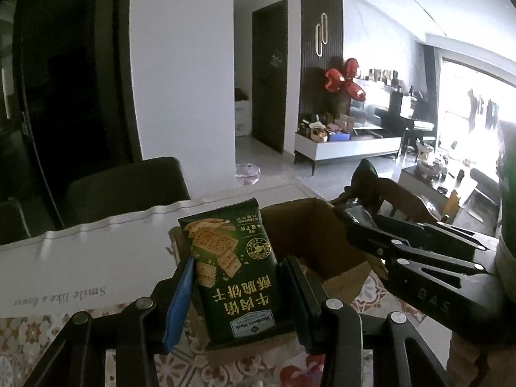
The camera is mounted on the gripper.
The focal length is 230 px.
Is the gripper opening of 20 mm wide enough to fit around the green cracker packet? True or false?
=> false
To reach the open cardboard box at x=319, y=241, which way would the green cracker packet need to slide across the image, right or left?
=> right
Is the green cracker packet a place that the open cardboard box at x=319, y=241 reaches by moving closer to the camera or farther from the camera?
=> closer
